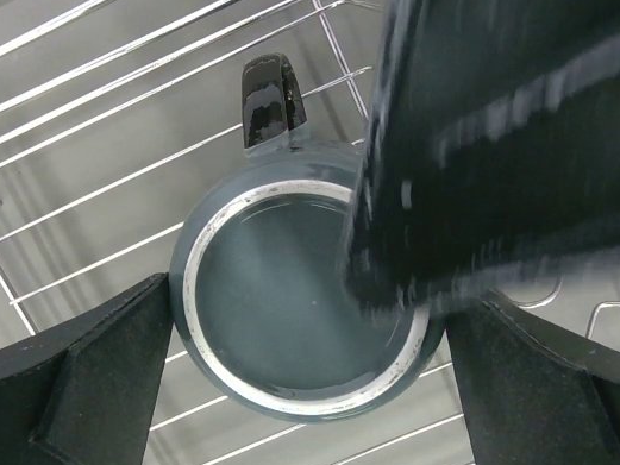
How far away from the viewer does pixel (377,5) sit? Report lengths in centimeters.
22.9
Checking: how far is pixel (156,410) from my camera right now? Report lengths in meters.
0.263
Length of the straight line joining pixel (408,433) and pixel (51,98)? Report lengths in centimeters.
26.6
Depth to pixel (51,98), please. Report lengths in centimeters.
23.2
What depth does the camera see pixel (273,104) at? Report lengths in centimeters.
14.2
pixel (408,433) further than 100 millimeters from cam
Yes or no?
yes
